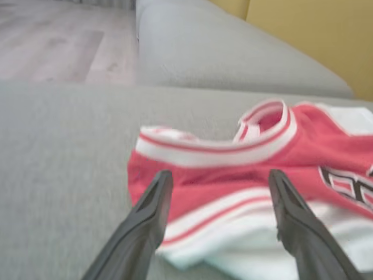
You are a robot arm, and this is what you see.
The vector from the garment at 250,204 to the point at 211,5 has a length of sixty-eight inches.
The distance between the lens and the garment at 250,204 is six inches.
The actual distance between the point at 46,94 and the point at 230,53 is close to eighteen inches.
Comparing the point at 211,5 and the point at 230,53, the more distant object is the point at 211,5.
From the lens, the point at 140,226 is about three inches away.
Measured in 3D, the distance from the point at 140,226 to the point at 119,9 is one hundred forty-four inches.
Of the two, the point at 46,94 and the point at 227,246, the farther is the point at 46,94.
In this photo, of the point at 259,266 and the point at 119,9, the more distant one is the point at 119,9.
